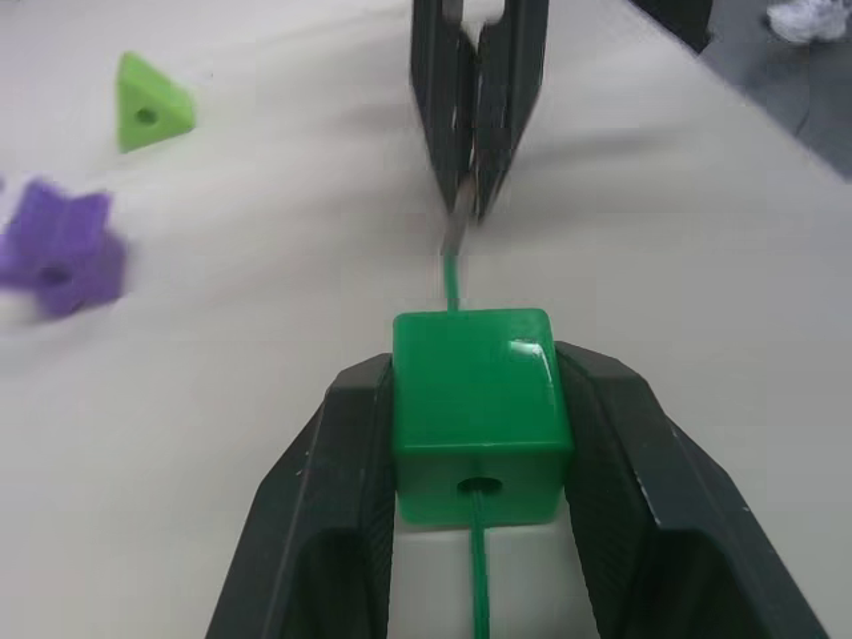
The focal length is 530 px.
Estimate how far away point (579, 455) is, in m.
0.078
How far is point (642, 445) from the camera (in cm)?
6.5
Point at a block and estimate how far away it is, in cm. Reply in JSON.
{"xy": [481, 420], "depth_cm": 8.0}
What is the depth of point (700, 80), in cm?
19.0
